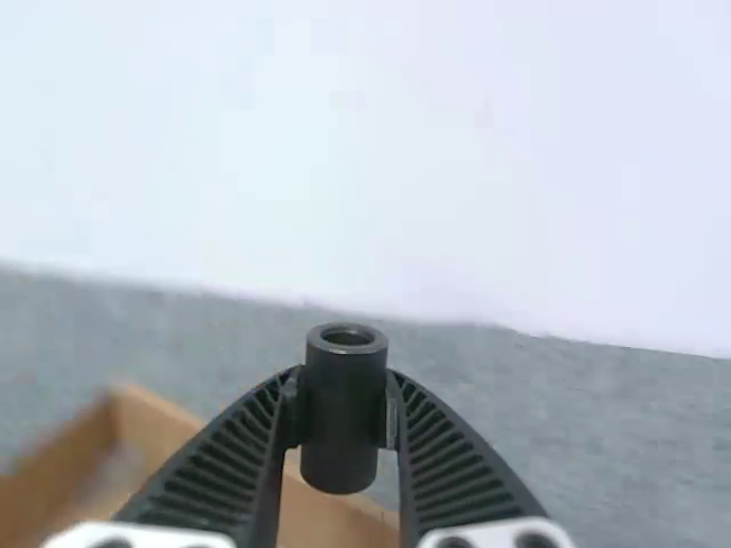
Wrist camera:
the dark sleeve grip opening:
0.7 in.
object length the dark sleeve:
1.6 in.
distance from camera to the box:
7.5 in.
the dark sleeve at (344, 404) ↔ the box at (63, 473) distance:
5.6 in.
